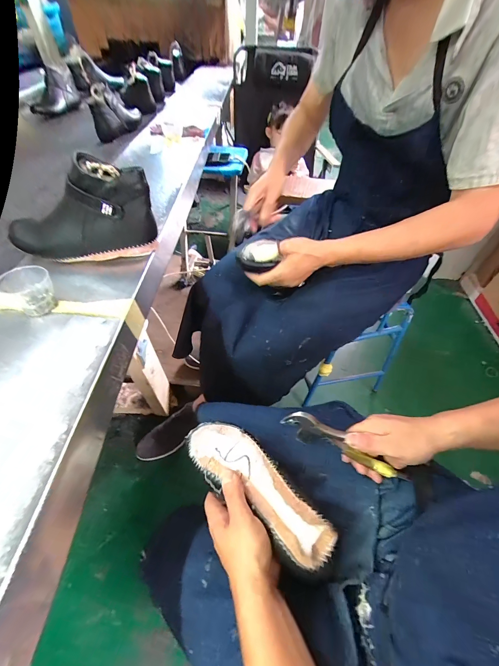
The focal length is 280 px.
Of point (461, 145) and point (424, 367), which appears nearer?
point (461, 145)

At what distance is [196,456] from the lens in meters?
0.375

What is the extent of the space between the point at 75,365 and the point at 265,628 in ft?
1.143

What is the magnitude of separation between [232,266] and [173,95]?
4.563 ft

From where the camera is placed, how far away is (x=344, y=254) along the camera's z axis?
0.501 m

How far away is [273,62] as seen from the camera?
1.347 metres

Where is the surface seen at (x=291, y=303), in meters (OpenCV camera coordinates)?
(0.098, -0.066, 0.635)

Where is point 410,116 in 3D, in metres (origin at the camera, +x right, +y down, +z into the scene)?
(0.270, -0.363, 0.467)

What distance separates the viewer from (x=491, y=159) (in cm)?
40.2

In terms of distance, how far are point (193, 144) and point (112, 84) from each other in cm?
86.0

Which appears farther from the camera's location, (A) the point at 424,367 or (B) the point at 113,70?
(B) the point at 113,70

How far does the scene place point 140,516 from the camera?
32.03 inches

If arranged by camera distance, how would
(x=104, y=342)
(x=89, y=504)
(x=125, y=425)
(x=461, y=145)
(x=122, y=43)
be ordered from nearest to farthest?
(x=104, y=342)
(x=461, y=145)
(x=89, y=504)
(x=125, y=425)
(x=122, y=43)

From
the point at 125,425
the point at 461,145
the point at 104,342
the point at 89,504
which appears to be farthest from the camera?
the point at 125,425

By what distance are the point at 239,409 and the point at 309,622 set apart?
0.939ft

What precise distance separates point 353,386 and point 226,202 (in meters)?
1.533

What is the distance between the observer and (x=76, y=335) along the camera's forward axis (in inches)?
15.32

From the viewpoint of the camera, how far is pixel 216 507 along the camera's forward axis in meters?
0.342

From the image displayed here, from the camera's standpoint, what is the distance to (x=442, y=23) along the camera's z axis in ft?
1.332

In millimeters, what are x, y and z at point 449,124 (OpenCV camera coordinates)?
(325, -336, 449)

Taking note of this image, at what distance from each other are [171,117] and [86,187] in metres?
1.494

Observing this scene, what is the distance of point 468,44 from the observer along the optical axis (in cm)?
39.6

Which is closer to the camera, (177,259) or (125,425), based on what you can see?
(125,425)
